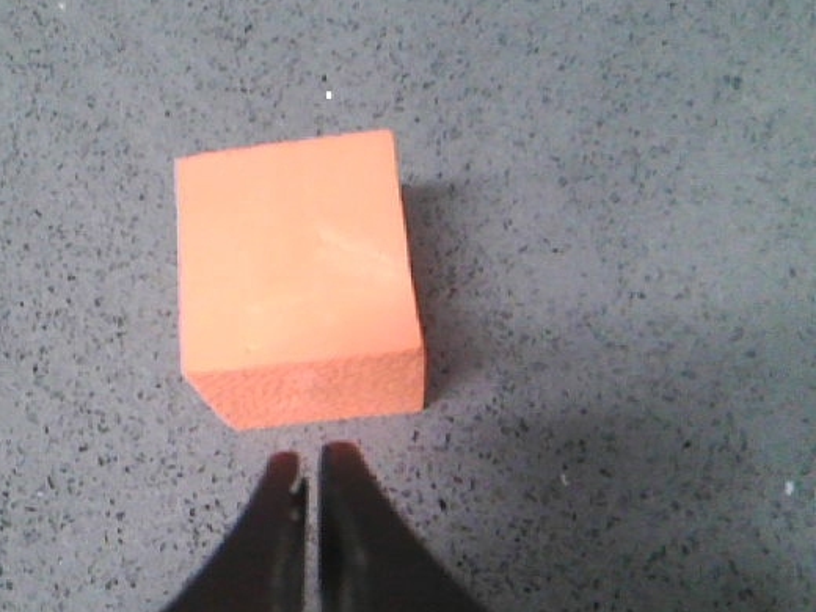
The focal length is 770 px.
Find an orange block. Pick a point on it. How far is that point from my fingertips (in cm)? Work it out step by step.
Where the fingertips would meet: at (328, 507), depth ≈ 11.7 cm
Orange block: at (302, 330), depth ≈ 18.6 cm
Forward = object depth − fingertip depth = 18.6 − 11.7 = 6.9 cm
Right of the fingertips ≈ -0.5 cm
Down from the fingertips ≈ -2.4 cm
Total distance = √(forward² + right² + down²) = √(6.9² + (-0.5)² + (-2.4)²) = 7.3 cm
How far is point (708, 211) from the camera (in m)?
0.251
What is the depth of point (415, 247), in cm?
25.8
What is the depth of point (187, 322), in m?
0.191
